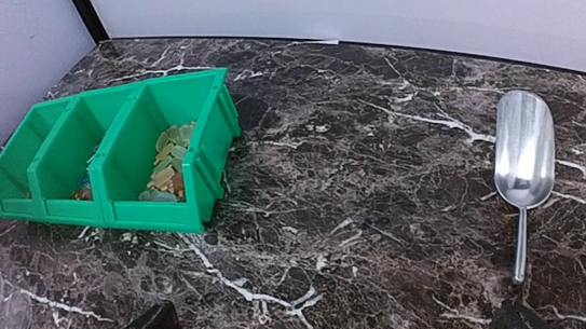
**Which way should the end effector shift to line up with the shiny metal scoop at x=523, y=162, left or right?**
I'd say right.

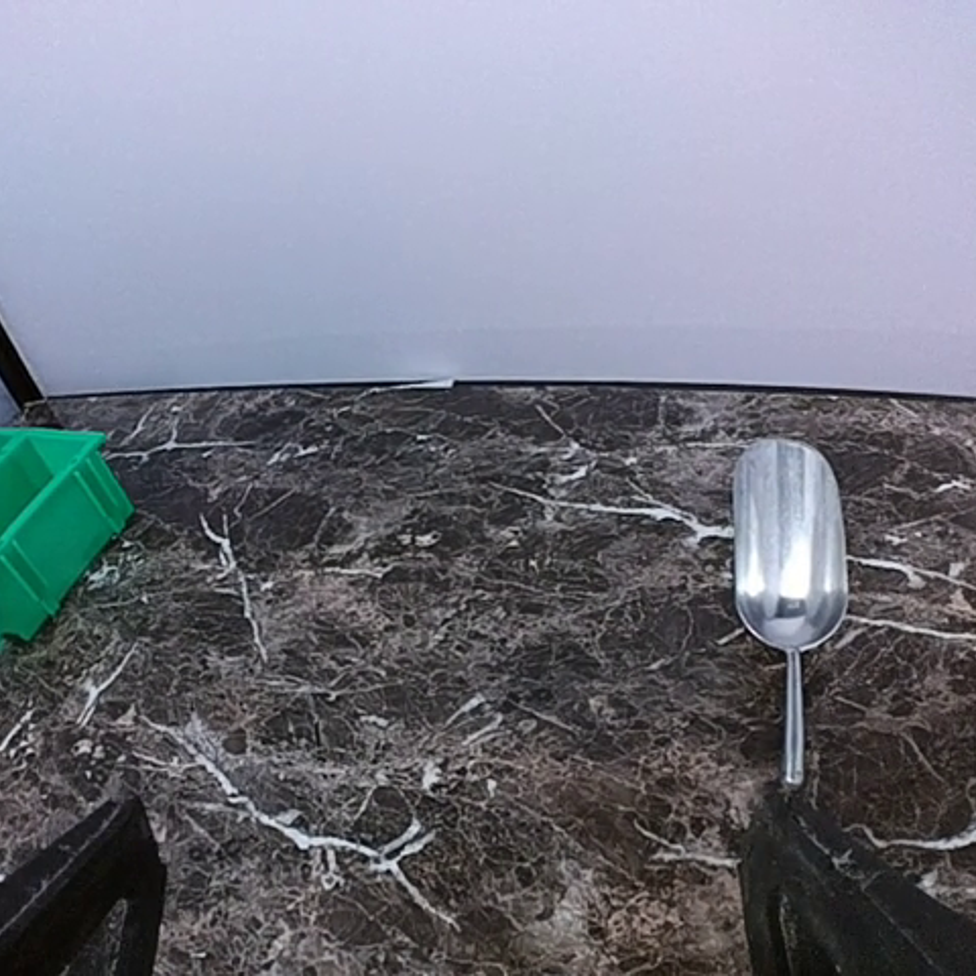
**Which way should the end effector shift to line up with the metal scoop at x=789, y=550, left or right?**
I'd say right.

